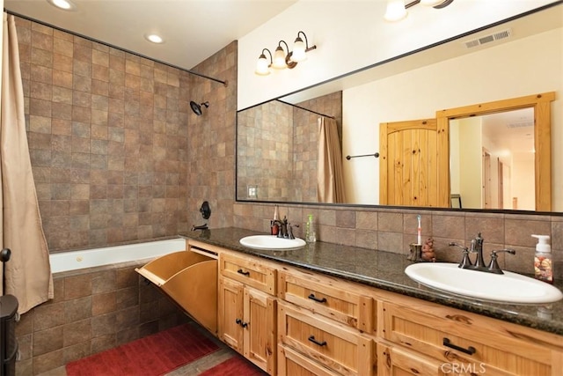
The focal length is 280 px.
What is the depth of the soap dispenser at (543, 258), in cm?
112.1
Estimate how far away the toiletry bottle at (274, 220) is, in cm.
223.4
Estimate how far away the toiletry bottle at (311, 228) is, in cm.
202.7
